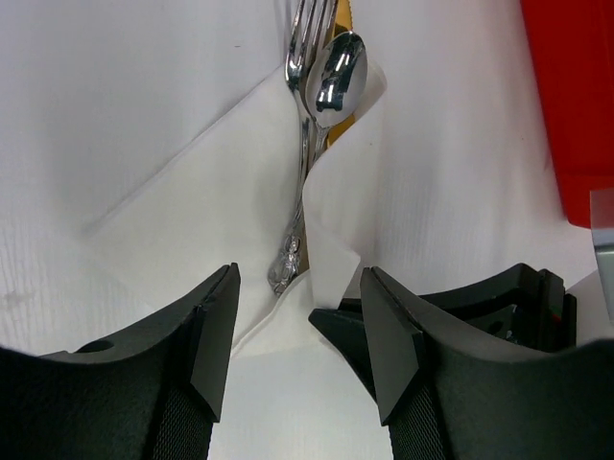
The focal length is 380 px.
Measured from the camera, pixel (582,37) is 25.2 centimetres away.
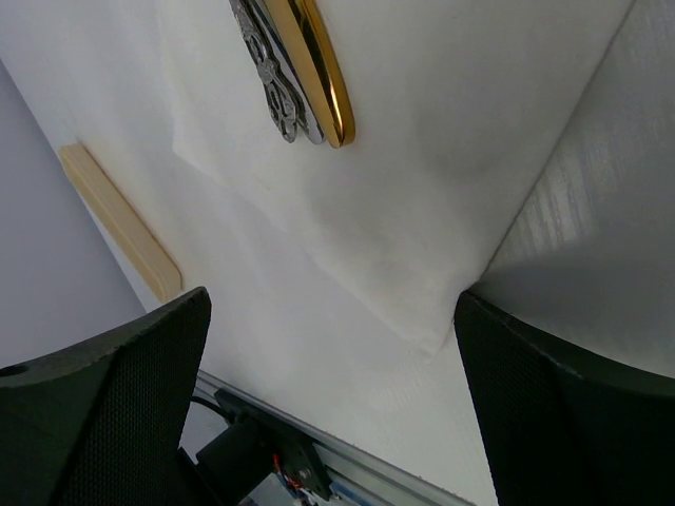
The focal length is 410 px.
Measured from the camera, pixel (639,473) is 6.3 centimetres away.
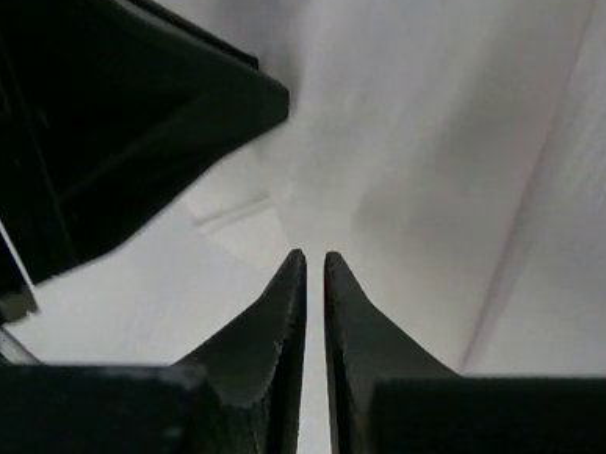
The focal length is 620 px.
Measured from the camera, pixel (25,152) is 11.8 centimetres away.
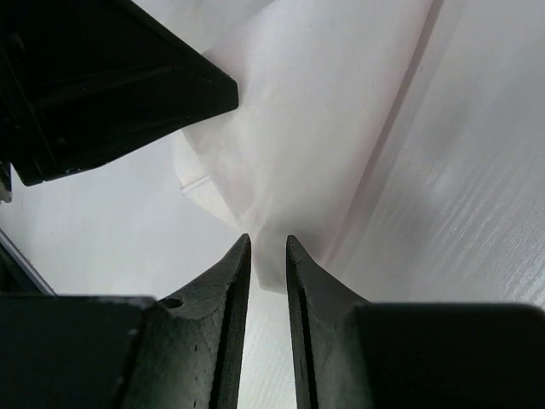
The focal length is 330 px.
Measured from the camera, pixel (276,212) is 16.1 centimetres away.
